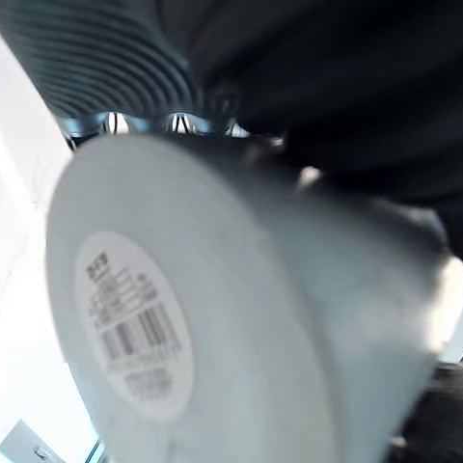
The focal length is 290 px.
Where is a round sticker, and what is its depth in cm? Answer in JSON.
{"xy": [132, 318], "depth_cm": 7.4}
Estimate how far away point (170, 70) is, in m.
0.06
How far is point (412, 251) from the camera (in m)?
0.06
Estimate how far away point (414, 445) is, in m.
0.07
